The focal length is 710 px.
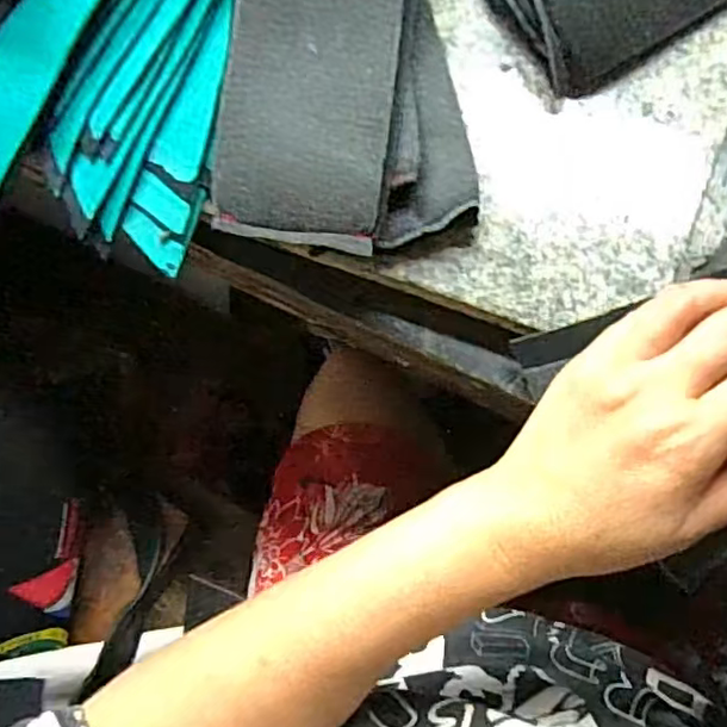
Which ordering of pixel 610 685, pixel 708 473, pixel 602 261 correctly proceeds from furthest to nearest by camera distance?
1. pixel 610 685
2. pixel 602 261
3. pixel 708 473

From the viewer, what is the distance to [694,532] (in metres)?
0.254

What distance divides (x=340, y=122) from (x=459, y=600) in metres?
0.214

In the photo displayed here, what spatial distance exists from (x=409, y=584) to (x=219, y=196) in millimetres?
190

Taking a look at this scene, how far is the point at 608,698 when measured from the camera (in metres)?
0.352

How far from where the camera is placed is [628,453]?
0.834 feet

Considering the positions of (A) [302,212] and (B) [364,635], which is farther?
(A) [302,212]

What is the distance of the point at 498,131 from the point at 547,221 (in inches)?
2.05

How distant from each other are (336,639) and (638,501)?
0.431ft

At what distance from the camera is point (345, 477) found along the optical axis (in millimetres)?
525

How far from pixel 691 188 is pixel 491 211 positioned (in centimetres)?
9.3

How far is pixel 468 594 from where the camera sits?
0.904ft

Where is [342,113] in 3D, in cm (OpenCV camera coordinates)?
(-0.8, -11.1, 32.8)

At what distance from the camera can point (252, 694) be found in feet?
0.931

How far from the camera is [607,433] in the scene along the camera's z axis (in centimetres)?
26.4

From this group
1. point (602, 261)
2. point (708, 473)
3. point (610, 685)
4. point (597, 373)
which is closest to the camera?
point (708, 473)

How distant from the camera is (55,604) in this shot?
551 mm

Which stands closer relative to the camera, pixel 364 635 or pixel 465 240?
pixel 364 635

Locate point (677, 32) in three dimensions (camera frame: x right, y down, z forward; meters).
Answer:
(0.150, -0.156, 0.334)

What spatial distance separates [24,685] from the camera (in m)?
0.528

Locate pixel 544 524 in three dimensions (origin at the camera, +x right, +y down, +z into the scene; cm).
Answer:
(7.1, 6.3, 26.7)

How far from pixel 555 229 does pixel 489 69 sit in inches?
3.51

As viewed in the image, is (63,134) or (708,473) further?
(63,134)
